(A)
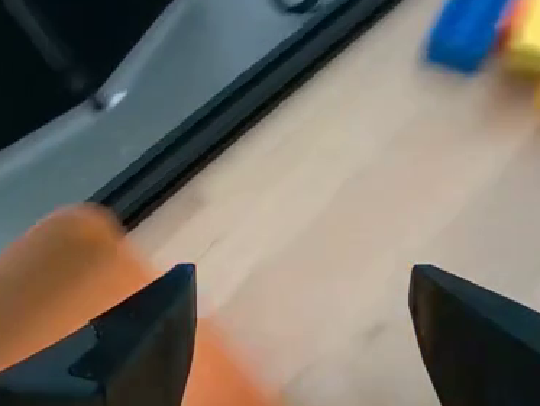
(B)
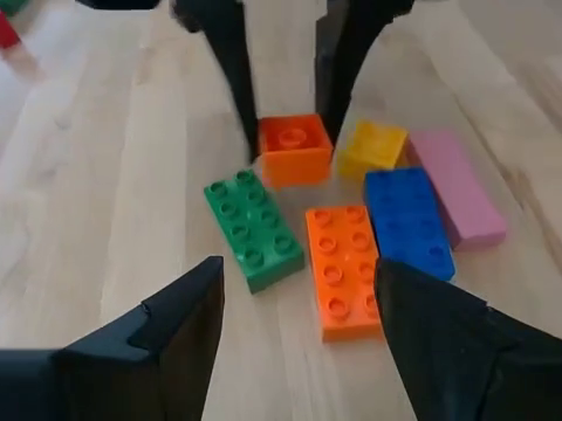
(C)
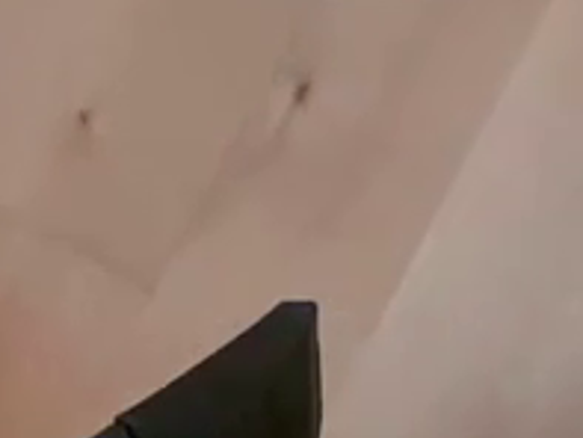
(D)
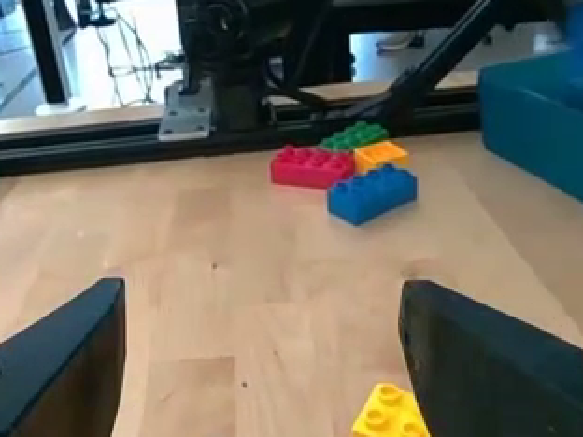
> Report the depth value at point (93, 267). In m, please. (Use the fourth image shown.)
0.425
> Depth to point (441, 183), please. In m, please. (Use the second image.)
0.210
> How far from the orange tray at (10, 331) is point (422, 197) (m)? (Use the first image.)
0.207
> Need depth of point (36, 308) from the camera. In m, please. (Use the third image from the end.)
0.200
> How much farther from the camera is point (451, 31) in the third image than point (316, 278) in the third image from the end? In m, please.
0.029
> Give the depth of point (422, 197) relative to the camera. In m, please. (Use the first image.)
0.238
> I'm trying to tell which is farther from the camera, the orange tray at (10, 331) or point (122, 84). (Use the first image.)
point (122, 84)
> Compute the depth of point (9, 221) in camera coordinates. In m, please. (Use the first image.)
1.274
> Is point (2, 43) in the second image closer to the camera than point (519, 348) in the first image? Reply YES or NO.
NO.
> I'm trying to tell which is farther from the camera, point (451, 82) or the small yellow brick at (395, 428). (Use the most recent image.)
point (451, 82)
